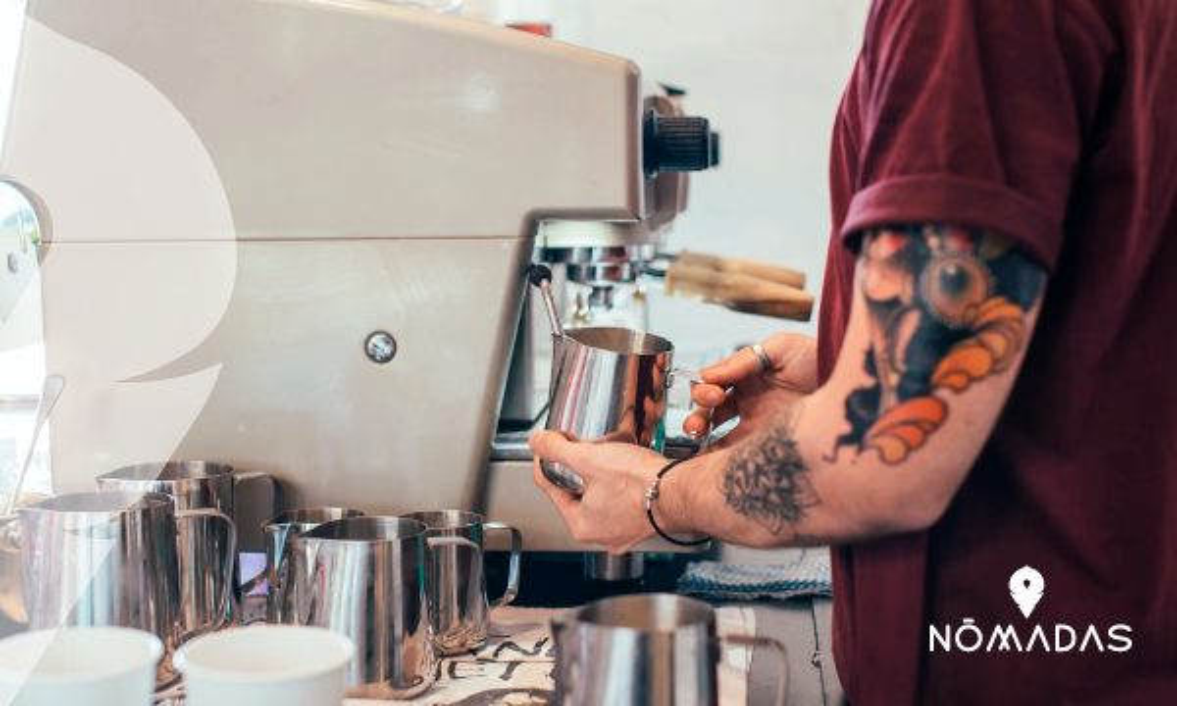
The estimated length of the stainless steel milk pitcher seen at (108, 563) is 0.5 feet.
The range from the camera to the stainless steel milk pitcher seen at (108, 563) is 4.6 feet.
